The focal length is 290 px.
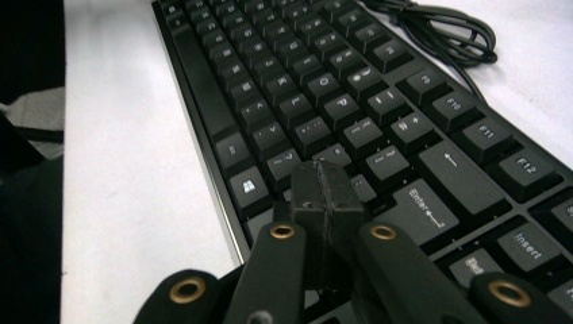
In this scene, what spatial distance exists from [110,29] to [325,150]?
268 mm

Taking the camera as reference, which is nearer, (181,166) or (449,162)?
(449,162)

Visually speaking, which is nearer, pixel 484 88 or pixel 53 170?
pixel 484 88

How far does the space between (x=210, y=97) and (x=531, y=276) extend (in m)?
0.165

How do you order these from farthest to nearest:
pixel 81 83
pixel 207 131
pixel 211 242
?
pixel 81 83, pixel 207 131, pixel 211 242

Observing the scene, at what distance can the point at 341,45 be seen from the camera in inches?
6.66

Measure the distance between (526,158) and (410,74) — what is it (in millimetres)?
65

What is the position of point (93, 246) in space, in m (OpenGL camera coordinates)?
(-0.104, -0.046, -0.157)

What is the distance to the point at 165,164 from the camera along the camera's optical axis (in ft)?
0.581

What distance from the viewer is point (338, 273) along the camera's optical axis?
0.239ft

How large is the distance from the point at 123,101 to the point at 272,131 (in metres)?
0.137

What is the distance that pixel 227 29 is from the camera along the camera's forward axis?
21.0cm

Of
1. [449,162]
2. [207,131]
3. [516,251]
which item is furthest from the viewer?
[207,131]

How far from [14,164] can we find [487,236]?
20.57 inches

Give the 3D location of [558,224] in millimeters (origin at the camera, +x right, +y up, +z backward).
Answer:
(92, -21, -99)

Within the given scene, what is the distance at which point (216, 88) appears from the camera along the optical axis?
176 mm

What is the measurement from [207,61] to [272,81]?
0.059 m

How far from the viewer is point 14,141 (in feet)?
1.251

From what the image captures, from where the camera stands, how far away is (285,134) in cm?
15.2

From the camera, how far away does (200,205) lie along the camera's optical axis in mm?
157

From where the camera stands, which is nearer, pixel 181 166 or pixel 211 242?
pixel 211 242

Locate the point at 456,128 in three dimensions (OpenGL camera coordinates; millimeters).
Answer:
(75, 15, -128)

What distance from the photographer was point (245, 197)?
0.132 metres
